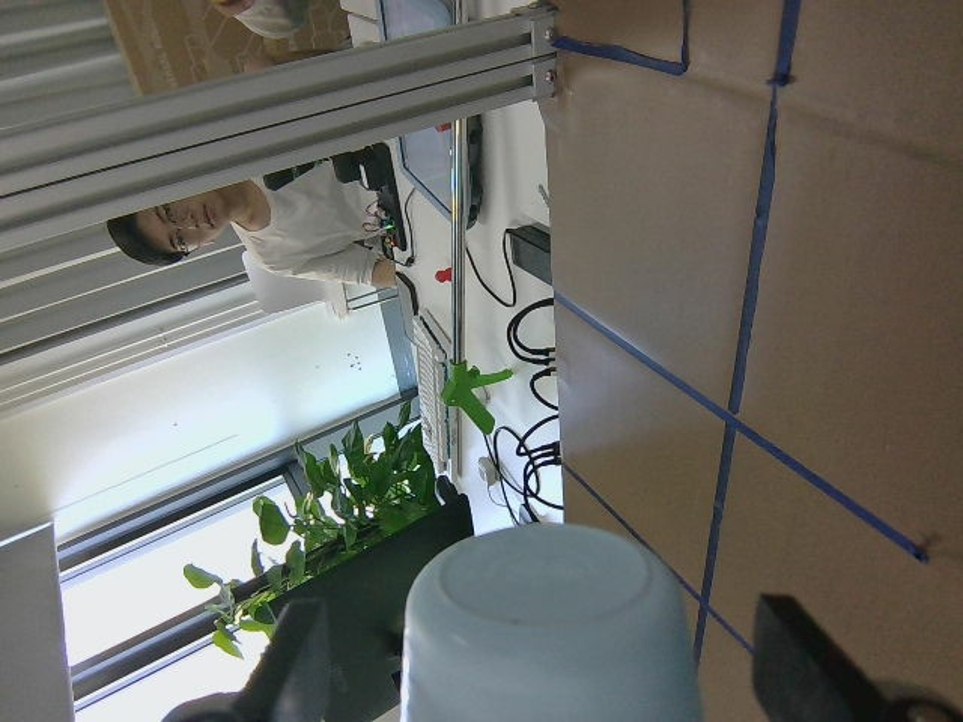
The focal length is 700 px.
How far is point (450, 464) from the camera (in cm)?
151.5
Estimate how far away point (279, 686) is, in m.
0.113
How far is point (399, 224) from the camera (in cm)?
125.3
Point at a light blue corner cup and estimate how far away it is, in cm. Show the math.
Position in the image: (552, 623)
Opposite edges: (407, 622), (685, 622)
Apparent span = 685 - 407 = 278 px
Actual span ≈ 5.5 cm
Depth = focal length * actual span / apparent span = 700 * 5.5 / 278 = 13.8 cm
